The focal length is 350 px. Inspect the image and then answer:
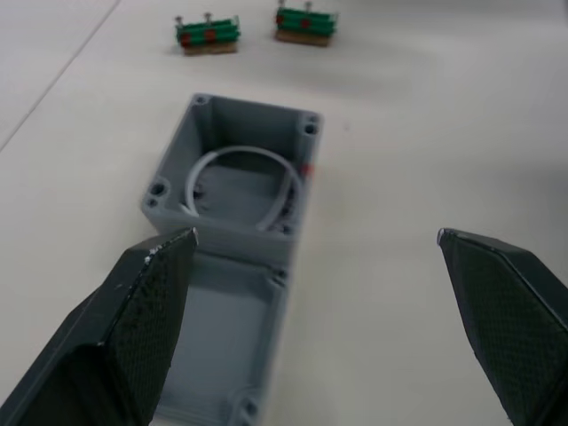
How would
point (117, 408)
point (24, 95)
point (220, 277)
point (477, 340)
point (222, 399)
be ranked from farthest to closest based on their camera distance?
1. point (24, 95)
2. point (220, 277)
3. point (222, 399)
4. point (477, 340)
5. point (117, 408)

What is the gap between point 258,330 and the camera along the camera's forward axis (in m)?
0.17

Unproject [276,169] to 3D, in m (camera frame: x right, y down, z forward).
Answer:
(-0.004, -0.026, 0.219)

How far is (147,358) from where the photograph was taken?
6.7cm

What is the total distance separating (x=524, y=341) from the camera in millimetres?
65

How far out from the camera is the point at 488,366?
0.255 feet

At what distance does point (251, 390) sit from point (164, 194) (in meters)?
0.10

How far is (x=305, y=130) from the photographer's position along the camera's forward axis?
0.19 meters

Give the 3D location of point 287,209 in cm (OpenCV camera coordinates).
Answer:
(0.2, -0.1, 20.1)

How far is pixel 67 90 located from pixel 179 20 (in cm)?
10.9

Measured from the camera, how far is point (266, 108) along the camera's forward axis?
0.20 meters

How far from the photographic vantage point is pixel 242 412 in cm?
14.0

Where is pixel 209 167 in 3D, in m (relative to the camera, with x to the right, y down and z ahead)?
(-0.046, -0.027, 0.218)

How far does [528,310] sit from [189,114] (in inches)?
7.15

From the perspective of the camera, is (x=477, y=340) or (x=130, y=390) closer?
(x=130, y=390)

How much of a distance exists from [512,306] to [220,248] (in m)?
0.14

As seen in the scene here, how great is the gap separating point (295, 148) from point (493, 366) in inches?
6.10

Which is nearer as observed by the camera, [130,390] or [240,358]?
[130,390]

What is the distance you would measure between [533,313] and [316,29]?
0.906ft

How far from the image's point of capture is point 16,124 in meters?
0.24

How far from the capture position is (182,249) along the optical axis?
89 millimetres

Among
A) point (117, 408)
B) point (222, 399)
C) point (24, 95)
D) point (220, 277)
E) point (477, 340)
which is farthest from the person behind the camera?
point (24, 95)

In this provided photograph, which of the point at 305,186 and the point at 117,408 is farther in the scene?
the point at 305,186
